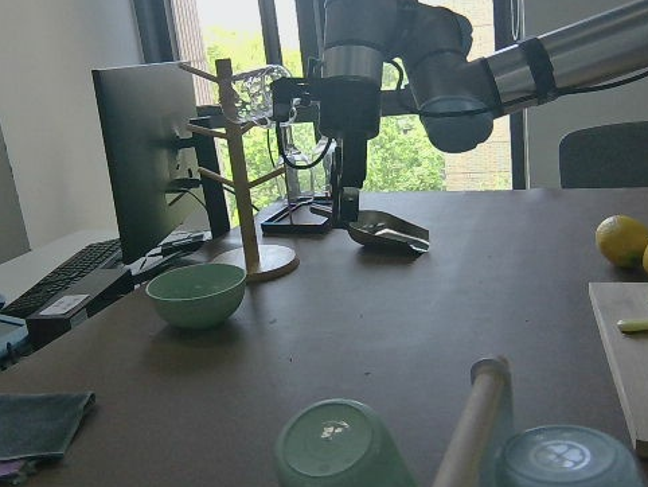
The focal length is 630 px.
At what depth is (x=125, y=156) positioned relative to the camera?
103.9 centimetres

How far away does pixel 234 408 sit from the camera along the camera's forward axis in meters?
0.63

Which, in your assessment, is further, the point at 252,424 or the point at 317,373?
the point at 317,373

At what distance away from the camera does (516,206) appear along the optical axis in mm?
1217

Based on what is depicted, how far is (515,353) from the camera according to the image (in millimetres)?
684

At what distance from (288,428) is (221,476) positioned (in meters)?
0.25

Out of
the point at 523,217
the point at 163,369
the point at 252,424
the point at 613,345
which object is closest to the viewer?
the point at 252,424

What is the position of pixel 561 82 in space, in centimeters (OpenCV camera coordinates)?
(26.7, -18.1, 70.6)

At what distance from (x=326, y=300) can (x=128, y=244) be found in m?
0.38

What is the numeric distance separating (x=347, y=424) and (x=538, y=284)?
0.61 metres

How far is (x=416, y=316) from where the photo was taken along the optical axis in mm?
793

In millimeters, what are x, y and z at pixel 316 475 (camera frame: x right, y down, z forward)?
(-3, 104, 286)

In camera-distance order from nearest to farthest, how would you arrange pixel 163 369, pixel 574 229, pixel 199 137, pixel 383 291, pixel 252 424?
pixel 252 424 < pixel 163 369 < pixel 383 291 < pixel 574 229 < pixel 199 137

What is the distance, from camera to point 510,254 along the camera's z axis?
0.97 m

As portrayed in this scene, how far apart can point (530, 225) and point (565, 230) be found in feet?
0.22

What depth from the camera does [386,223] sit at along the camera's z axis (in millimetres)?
1092

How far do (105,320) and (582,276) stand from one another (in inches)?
26.11

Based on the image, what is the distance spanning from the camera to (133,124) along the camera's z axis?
42.35 inches

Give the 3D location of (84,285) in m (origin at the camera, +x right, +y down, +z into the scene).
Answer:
(-0.447, 0.079, 1.155)

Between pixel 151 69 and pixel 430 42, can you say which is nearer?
pixel 430 42

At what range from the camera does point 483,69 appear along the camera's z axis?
726 millimetres

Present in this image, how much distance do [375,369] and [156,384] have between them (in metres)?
0.24

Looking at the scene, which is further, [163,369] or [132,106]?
[132,106]
